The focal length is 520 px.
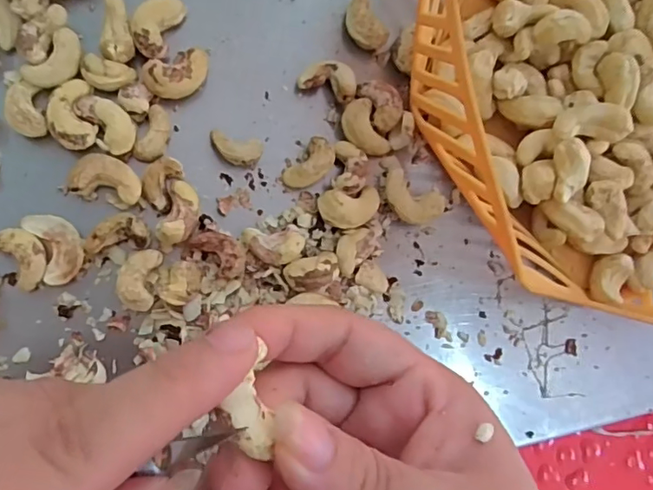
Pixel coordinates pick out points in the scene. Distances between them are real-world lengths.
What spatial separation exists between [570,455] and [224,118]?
1.457ft

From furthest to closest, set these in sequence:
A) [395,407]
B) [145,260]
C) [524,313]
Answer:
[524,313] → [145,260] → [395,407]

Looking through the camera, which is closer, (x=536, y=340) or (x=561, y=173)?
(x=561, y=173)

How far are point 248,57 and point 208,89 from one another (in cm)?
2.2

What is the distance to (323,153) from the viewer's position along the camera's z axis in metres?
0.216

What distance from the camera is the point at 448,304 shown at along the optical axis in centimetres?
23.5

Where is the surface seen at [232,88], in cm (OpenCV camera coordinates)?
(-4.0, -6.6, 22.0)

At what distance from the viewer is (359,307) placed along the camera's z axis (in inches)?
8.84

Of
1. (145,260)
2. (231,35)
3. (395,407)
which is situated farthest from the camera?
(231,35)

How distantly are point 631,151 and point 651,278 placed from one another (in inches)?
2.20

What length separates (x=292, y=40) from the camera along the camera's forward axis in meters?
0.229

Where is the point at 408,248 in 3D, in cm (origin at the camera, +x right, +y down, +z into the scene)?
(3.5, 0.2, 23.4)

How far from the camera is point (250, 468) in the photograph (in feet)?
0.358

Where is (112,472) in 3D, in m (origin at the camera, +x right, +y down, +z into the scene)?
(-0.038, 0.040, 0.087)

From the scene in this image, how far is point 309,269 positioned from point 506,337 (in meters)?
0.098

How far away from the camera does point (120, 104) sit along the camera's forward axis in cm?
19.9

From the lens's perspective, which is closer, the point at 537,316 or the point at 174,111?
the point at 174,111

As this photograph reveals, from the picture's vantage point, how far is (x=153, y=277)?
7.94 inches

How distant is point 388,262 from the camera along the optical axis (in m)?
0.230

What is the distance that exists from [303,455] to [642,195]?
0.674ft

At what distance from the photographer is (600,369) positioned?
25.3 cm

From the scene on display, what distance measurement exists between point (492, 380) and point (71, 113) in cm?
20.7
